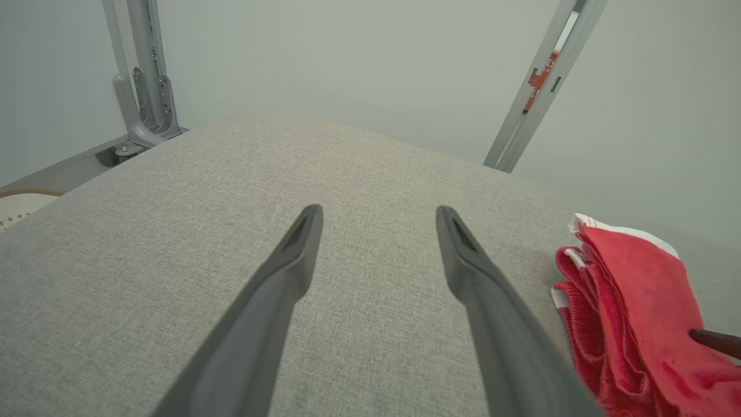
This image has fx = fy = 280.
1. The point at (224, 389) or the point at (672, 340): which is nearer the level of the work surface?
The point at (672, 340)
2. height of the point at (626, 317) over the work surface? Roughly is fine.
5 cm
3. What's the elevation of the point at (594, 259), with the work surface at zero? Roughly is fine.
5 cm
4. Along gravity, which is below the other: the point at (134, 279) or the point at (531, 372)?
The point at (134, 279)
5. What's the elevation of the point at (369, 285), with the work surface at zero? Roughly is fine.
0 cm
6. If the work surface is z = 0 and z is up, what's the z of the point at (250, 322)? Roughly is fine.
13 cm
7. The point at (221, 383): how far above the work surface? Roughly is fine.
13 cm
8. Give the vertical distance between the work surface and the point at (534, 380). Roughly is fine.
14 cm
